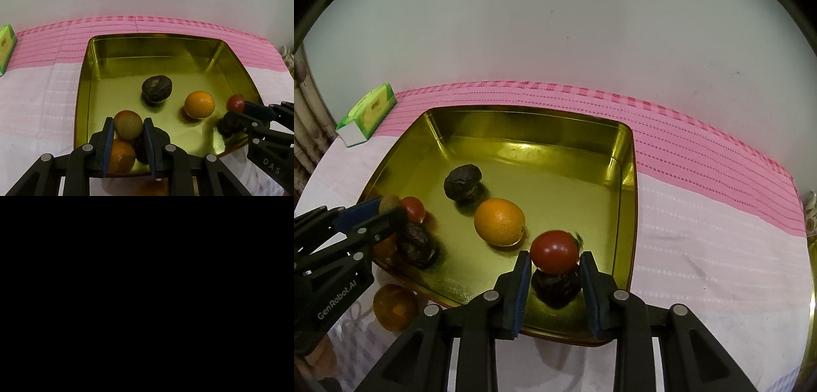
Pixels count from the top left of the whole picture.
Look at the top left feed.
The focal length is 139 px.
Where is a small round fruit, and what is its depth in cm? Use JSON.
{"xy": [128, 124], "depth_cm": 11.3}
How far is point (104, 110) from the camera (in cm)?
17.5
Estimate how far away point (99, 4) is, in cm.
28.9
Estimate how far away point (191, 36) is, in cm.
19.9
